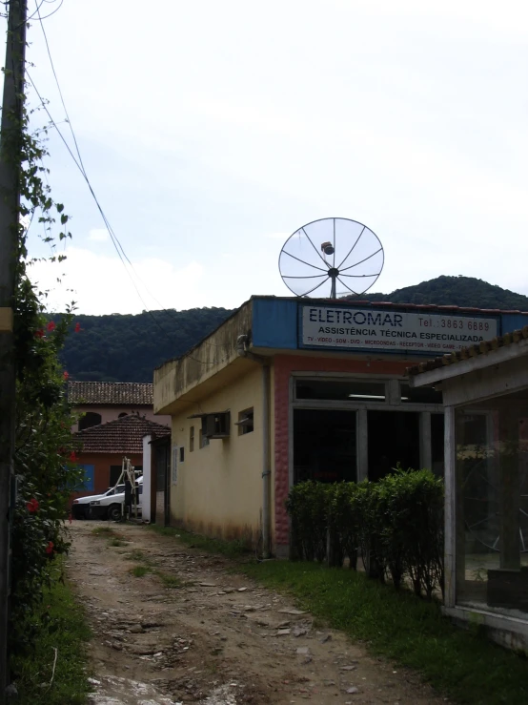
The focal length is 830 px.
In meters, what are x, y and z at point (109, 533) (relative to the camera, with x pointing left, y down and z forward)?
(3.86, 4.51, 20.58)

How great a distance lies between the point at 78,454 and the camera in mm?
9320

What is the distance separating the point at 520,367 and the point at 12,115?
4566mm

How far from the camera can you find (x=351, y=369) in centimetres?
1392

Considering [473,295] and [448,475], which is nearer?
[448,475]

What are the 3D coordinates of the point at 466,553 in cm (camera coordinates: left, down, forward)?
(-196, 195, 801)

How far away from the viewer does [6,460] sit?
5871 mm

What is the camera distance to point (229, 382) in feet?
54.5

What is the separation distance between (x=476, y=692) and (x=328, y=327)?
7.62m

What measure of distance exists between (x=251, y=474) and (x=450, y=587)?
702 centimetres

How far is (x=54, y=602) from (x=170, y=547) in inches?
320

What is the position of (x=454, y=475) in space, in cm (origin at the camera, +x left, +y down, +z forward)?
(-187, 121, 811)

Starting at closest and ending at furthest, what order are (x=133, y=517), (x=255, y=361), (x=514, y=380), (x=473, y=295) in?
(x=514, y=380), (x=255, y=361), (x=133, y=517), (x=473, y=295)

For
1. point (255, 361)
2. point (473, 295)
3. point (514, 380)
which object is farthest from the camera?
point (473, 295)

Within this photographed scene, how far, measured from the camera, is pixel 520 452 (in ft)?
25.6

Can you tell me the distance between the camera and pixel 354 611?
872 centimetres

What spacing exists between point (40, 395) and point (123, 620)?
379 centimetres

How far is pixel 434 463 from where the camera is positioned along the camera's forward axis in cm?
1459

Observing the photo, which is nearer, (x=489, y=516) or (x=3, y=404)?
(x=3, y=404)

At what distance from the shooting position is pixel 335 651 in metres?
7.83

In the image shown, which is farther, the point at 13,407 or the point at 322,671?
the point at 322,671

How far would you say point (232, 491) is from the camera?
16.1 m

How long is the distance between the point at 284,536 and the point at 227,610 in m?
3.46
